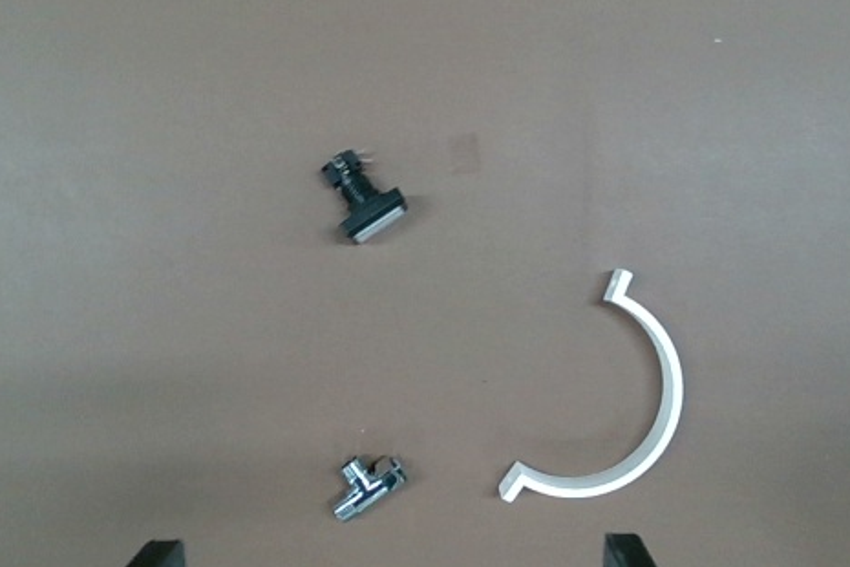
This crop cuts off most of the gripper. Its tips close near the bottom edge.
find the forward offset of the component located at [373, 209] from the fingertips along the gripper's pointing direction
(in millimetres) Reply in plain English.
Only counting the approach direction, the component located at [373, 209] is forward of the fingertip plane by 351 mm.
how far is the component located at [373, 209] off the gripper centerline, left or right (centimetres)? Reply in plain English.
Relative to the jaws, the side-to-side position of the component located at [373, 209] is 3.9 cm left.
